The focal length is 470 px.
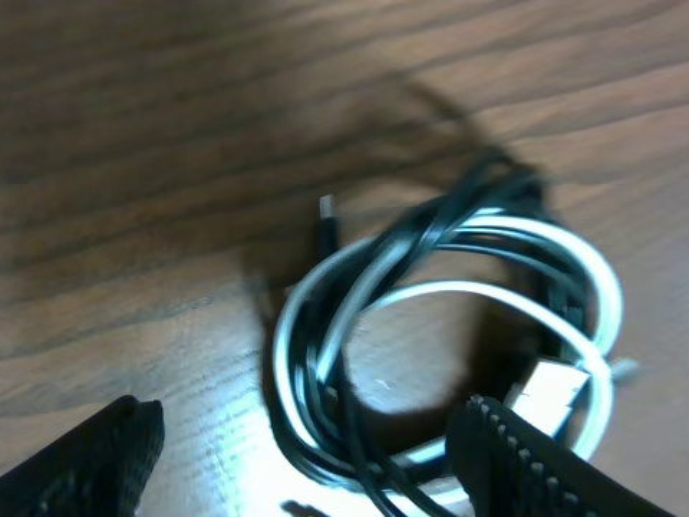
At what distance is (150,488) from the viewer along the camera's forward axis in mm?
139

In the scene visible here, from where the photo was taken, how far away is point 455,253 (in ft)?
0.53

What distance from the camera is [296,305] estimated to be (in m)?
0.13

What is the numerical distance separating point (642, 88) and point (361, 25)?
109 mm

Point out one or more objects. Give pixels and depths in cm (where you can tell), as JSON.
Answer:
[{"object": "white cable", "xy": [596, 280]}, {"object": "black cable", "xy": [419, 230]}, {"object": "white plug", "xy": [556, 388], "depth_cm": 14.2}]

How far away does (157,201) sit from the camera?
0.431 ft

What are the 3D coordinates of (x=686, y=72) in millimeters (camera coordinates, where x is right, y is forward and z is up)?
(126, 182, 69)

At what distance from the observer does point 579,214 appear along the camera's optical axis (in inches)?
6.89

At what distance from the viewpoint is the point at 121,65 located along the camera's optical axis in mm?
125

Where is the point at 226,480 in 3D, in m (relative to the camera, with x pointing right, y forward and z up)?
(-0.038, 0.146, -0.071)

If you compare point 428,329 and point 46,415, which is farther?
point 428,329

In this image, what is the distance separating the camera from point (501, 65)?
0.16m

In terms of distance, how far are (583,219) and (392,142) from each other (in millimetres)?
79

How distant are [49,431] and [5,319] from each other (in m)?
0.04

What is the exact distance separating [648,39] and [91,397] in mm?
224

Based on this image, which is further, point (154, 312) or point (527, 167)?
point (527, 167)

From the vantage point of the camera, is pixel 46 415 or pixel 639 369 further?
pixel 639 369

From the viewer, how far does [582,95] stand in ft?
0.56
